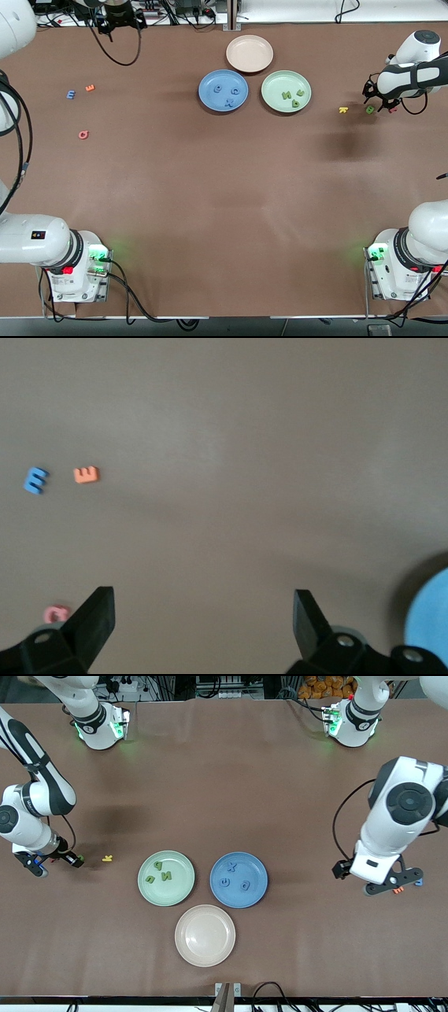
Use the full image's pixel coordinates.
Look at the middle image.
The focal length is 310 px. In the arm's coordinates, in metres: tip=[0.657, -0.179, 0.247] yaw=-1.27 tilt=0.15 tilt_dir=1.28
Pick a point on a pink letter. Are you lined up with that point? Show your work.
Pink letter: pixel (56, 613)
Where the gripper would land: (239, 533)
Gap right in the picture ≈ -0.275 m
Gap up in the picture ≈ -0.119 m
Picture right, in the arm's axes = (cos(yaw), sin(yaw)) = (cos(-1.27), sin(-1.27)) = (0.296, -0.955)
Picture up, in the arm's axes = (-sin(yaw), cos(yaw)) = (0.955, 0.296)
Move = gap right × picture right + gap up × picture up = -0.275 × (0.296, -0.955) + (-0.119) × (0.955, 0.296) = (-0.195, 0.227) m
Goal = tip + move = (0.657, -0.179) + (-0.195, 0.227) = (0.462, 0.048) m
Distance to move = √((-0.195)² + 0.227²) = 0.299 m
Lined up (within 0.02 m)? 0.299 ≥ 0.02, so no
